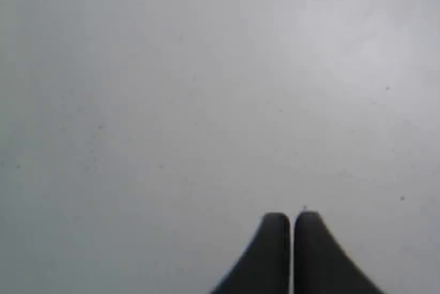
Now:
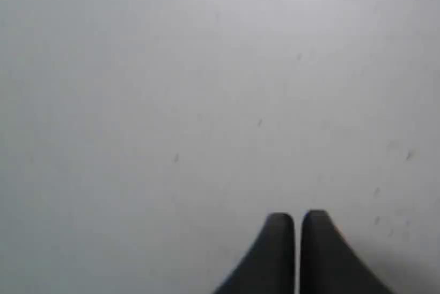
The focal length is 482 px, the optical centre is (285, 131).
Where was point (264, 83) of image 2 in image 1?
[419, 153]
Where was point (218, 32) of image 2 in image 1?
[385, 92]
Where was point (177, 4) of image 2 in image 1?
[351, 56]
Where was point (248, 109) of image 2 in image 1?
[394, 175]
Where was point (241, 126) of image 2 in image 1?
[382, 190]
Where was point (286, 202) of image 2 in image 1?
[409, 284]
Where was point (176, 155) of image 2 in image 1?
[305, 200]
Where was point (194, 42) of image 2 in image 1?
[357, 95]
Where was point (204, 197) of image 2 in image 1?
hidden
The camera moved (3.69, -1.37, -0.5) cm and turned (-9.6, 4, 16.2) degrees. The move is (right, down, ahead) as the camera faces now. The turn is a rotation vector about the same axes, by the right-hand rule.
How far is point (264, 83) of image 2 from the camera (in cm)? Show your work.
Same point in image 1: (419, 153)
Lens distortion: small
Corrected for the turn = (419, 153) rotated by (9.6, -4, -16.2) degrees = (375, 40)
Shift in x = 375 - 264 = 111 px
Pixels from centre = 375 - 285 = 90 px
Depth = (focal length × move right - pixels from centre × move ahead) / shift = (482 × 3.69 - 90 × (-0.5)) / 111 = (1778.58 - (-45)) / 111 = 1823.58 / 111 = 16.4 cm
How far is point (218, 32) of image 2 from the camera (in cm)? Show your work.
Same point in image 1: (385, 92)
Lens distortion: small
Corrected for the turn = (385, 92) rotated by (9.6, -4, -16.2) degrees = (327, -12)
Shift in x = 327 - 218 = 109 px
Pixels from centre = 327 - 285 = 42 px
Depth = (focal length × move right - pixels from centre × move ahead) / shift = (482 × 3.69 - 42 × (-0.5)) / 109 = (1778.58 - (-21)) / 109 = 1799.58 / 109 = 16.5 cm
